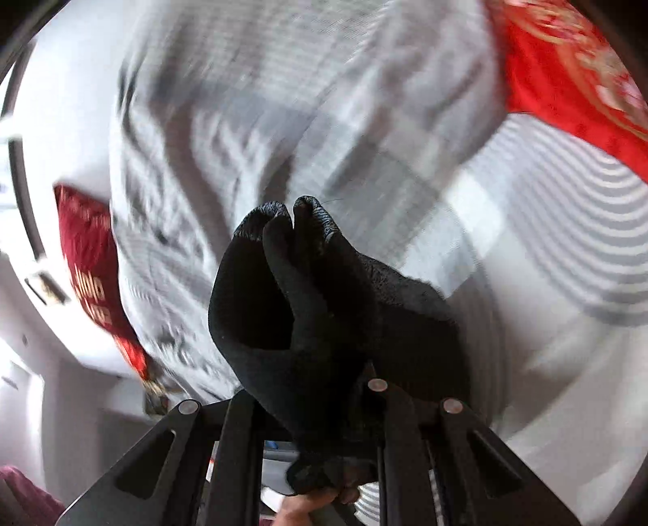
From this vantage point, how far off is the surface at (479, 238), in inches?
I'd say 9.2 in.
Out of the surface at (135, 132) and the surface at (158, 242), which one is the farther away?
Looks like the surface at (158, 242).
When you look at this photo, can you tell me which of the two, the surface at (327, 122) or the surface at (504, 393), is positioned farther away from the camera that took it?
The surface at (327, 122), I'd say.
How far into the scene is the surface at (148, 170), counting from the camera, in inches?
I'd say 11.9 in.
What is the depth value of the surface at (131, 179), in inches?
It's 12.5 in away.
